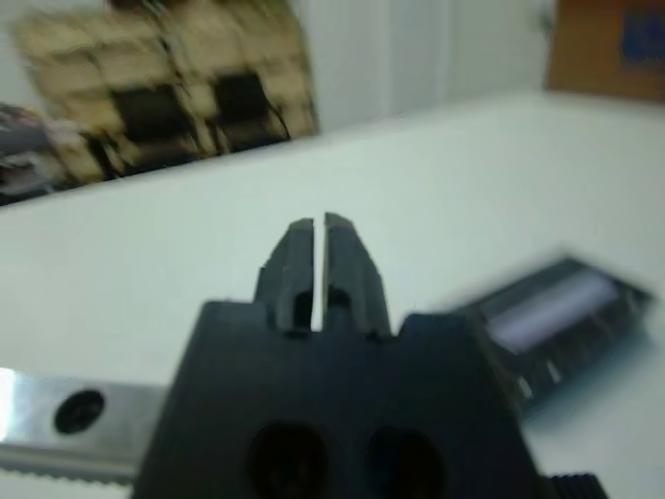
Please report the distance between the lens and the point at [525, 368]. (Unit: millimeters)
About 135 millimeters

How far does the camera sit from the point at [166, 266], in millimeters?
About 288 millimeters

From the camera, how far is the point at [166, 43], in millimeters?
About 2340 millimeters

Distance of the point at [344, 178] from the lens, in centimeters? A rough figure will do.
About 44 centimeters

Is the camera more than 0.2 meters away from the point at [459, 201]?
Yes

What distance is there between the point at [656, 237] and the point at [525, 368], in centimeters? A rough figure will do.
About 21 centimeters

